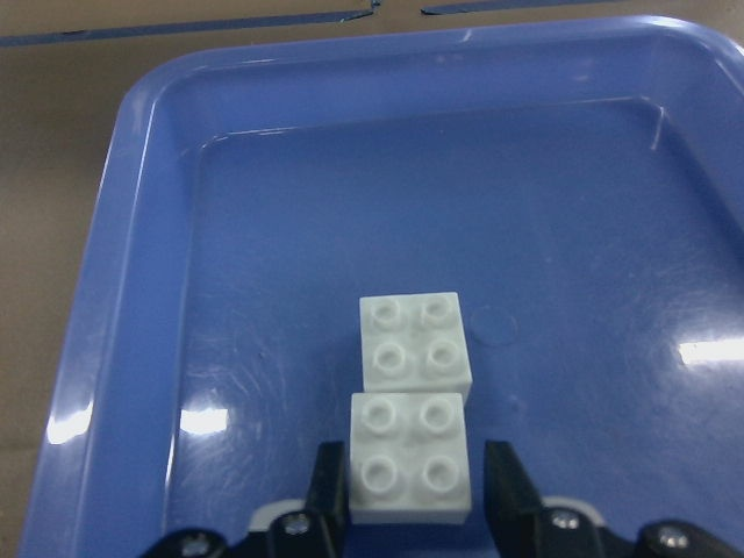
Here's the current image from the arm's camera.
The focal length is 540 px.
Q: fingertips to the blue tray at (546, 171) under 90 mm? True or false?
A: False.
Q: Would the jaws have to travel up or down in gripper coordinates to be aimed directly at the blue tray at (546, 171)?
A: Up.
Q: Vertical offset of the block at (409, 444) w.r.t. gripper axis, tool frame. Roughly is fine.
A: Up 15 mm.
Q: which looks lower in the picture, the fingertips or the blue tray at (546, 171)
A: The fingertips.
